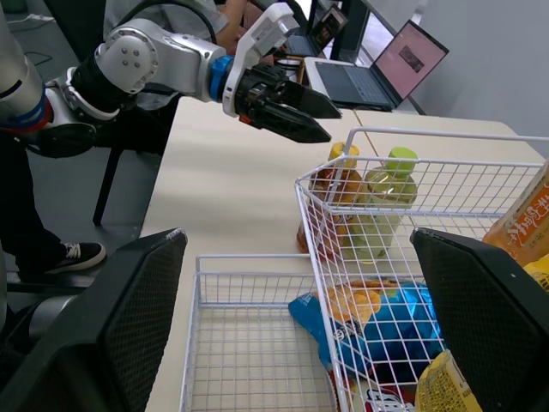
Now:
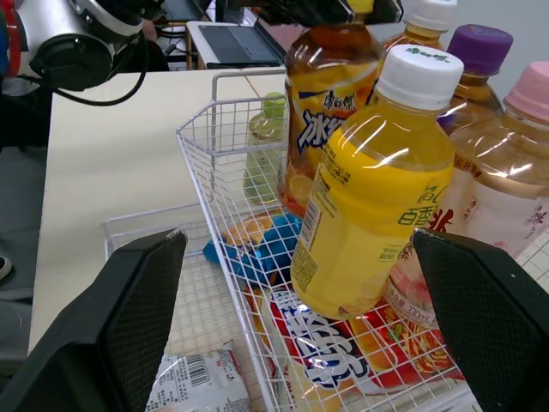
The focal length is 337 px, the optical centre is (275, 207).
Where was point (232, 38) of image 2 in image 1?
[346, 77]
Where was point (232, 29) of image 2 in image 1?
[348, 68]
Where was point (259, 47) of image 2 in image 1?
[372, 89]
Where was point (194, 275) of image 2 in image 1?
[274, 331]
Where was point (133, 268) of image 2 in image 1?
on the gripper
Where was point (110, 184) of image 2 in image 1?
[208, 211]
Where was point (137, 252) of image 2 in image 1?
on the gripper
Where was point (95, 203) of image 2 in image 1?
[191, 228]
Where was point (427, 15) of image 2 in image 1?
out of view
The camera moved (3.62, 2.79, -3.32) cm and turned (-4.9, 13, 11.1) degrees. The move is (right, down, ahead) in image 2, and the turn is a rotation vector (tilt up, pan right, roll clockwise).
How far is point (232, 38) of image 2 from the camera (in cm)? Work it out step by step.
In image 1: (346, 77)
Lens distortion: small
Without the rotation = (346, 77) rotated by (4.9, -13, -11.1) degrees = (240, 41)
Disparity in x = 240 - 232 = 8 px, too small to triangulate
Estimated depth: about 114.0 cm
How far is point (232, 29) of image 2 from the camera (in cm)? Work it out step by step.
In image 1: (348, 68)
Lens distortion: small
Without the rotation = (348, 68) rotated by (4.9, -13, -11.1) degrees = (241, 31)
Disparity in x = 241 - 232 = 9 px, too small to triangulate
Estimated depth: about 120.3 cm
